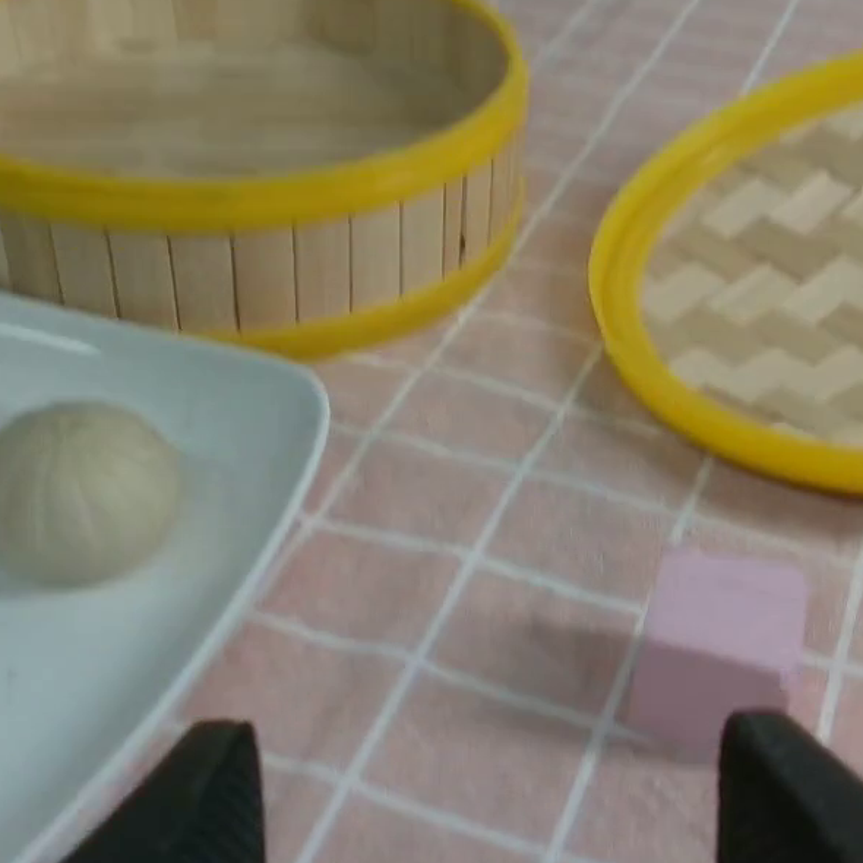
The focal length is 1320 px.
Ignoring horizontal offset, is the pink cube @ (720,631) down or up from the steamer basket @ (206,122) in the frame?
down
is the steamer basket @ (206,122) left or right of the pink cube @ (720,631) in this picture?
left
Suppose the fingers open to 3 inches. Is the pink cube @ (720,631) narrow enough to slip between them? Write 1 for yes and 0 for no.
1
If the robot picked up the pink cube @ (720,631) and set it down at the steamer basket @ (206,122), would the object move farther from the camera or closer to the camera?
farther
